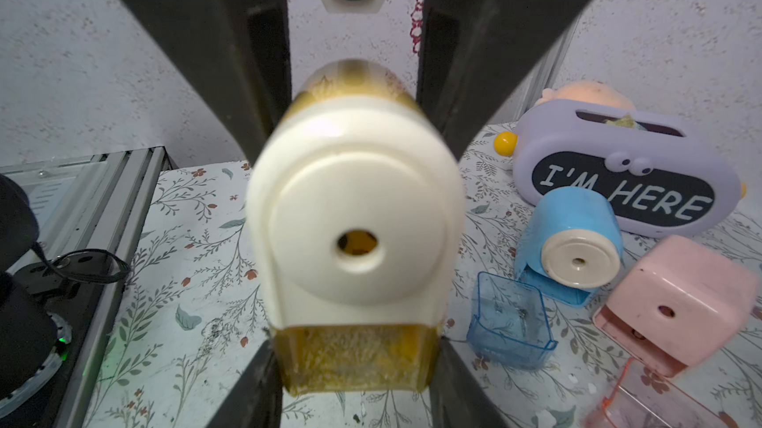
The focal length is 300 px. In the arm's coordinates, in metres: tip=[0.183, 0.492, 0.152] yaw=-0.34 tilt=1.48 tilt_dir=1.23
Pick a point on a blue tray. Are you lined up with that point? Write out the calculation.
Blue tray: pixel (509, 325)
Going straight down, the gripper lands at: (358, 360)
Error right in the image: about 0.128 m
Error up in the image: about 0.101 m
Image right, in the arm's axes = (cos(yaw), sin(yaw)) = (cos(-0.34), sin(-0.34)) = (0.943, -0.333)
Image up, in the arm's axes = (-sin(yaw), cos(yaw)) = (0.333, 0.943)
Move = error right * image right + error up * image up = 0.128 * (0.943, -0.333) + 0.101 * (0.333, 0.943) = (0.154, 0.053) m
Target = tip + move = (0.183, 0.492) + (0.154, 0.053) = (0.337, 0.545) m
Length of the move = sqrt(0.154^2 + 0.053^2) = 0.163 m
Lined up (within 0.02 m)? 0.163 >= 0.02, so no
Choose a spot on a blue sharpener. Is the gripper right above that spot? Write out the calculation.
Blue sharpener: pixel (573, 247)
Going straight down, the gripper lands at: (358, 360)
Error right in the image: about 0.161 m
Error up in the image: about 0.113 m
Image right, in the arm's axes = (cos(yaw), sin(yaw)) = (cos(-0.34), sin(-0.34)) = (0.943, -0.333)
Image up, in the arm's axes = (-sin(yaw), cos(yaw)) = (0.333, 0.943)
Move = error right * image right + error up * image up = 0.161 * (0.943, -0.333) + 0.113 * (0.333, 0.943) = (0.189, 0.053) m
Target = tip + move = (0.183, 0.492) + (0.189, 0.053) = (0.372, 0.545) m
Length of the move = sqrt(0.189^2 + 0.053^2) = 0.196 m
Lined up (within 0.02 m)? 0.196 >= 0.02, so no
